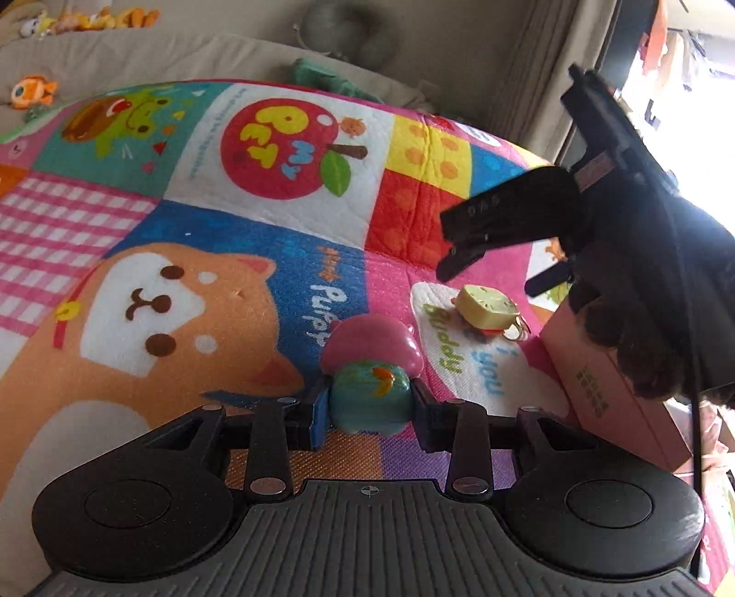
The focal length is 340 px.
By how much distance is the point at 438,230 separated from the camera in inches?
13.68

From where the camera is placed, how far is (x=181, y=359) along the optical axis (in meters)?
0.149

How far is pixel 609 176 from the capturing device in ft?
0.364

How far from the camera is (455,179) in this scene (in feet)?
1.165

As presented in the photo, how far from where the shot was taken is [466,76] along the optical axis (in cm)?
97.5

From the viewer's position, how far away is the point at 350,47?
32.94 inches

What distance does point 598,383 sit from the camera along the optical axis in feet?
0.718

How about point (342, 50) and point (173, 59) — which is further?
point (342, 50)

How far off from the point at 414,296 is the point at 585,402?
168 millimetres

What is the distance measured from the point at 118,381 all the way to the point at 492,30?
135.8 cm

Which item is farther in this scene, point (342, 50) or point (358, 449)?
point (342, 50)

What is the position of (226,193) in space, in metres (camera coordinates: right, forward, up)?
(-0.131, 0.287, 0.101)

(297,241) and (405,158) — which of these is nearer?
(297,241)

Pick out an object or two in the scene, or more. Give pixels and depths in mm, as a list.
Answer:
- play mat [193, 257]: 217 mm

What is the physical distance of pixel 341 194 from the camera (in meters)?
0.319

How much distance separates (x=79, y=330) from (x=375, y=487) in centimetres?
17.2

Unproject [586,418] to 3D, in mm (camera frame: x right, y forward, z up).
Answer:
(168, 218, -89)

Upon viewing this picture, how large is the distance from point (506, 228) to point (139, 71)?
1103 millimetres
